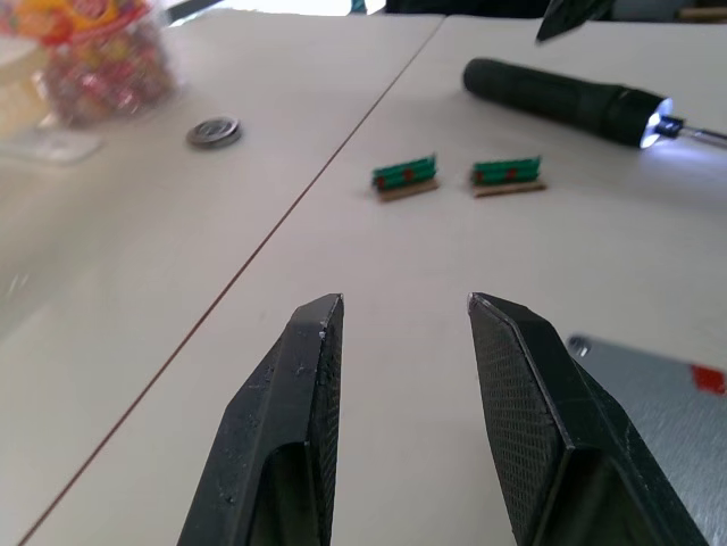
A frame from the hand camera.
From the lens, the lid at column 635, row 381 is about 15.4 centimeters away.
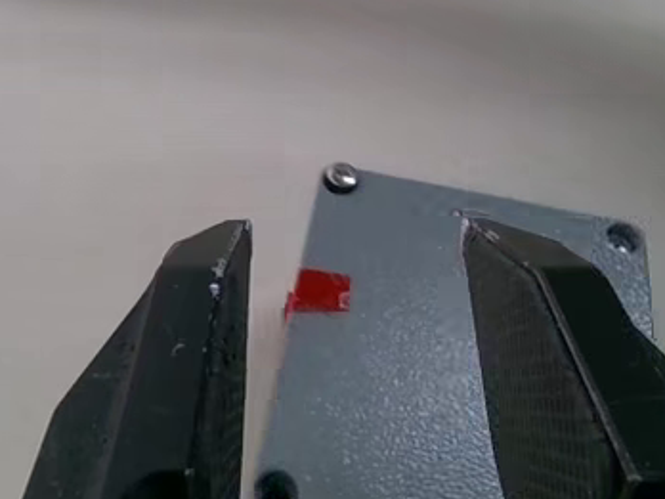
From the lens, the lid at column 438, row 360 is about 15.3 centimeters away.
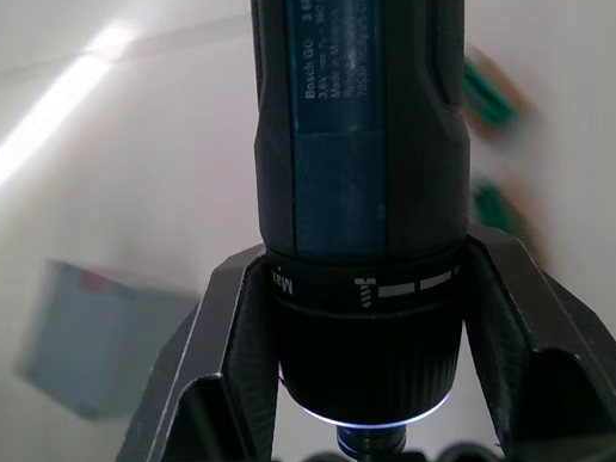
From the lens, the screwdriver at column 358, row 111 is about 6.5 centimeters away.
